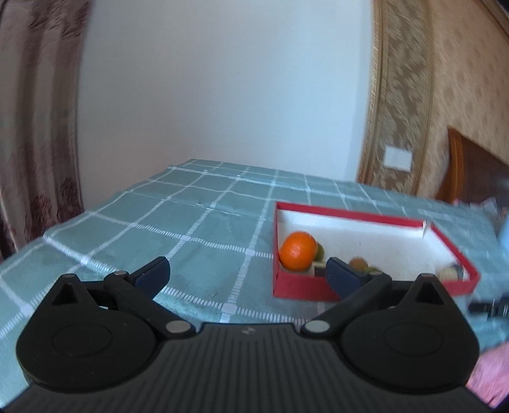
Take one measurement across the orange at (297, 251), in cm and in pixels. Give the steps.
Actual size ≈ 3.5 cm
Opposite edges: (283, 243), (313, 260)
Size in pixels = √((313 - 283)² + (260 - 243)²) = 34 px
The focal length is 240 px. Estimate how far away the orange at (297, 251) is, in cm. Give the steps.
Depth = focal length · actual size / size in pixels = 240 · 3.5 / 34 = 24.7 cm
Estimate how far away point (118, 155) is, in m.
0.868
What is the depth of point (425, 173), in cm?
100.4
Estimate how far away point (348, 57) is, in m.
0.814
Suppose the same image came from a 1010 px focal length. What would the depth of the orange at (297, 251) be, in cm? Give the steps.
Depth = focal length · actual size / size in pixels = 1010 · 3.5 / 34 = 104.0 cm
